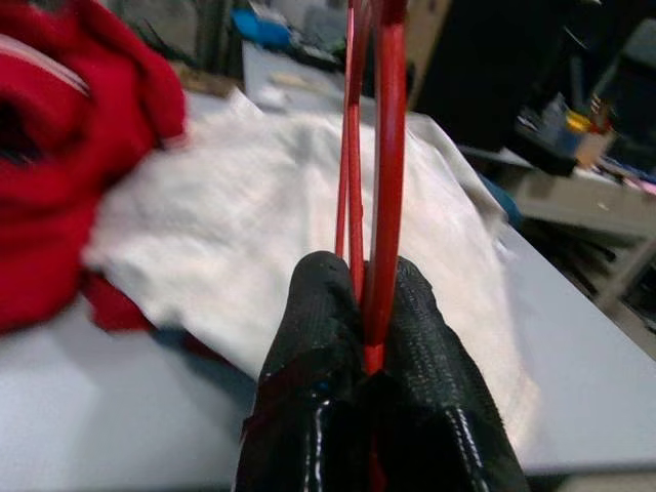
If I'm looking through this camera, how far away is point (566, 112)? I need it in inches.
approximately 39.6 inches
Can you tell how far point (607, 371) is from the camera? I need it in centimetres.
approximately 39.4 centimetres
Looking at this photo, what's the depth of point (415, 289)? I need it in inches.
approximately 2.8 inches
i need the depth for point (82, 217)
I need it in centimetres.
approximately 27.0 centimetres
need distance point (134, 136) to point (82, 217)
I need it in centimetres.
approximately 6.7 centimetres
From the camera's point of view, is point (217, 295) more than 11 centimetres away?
yes
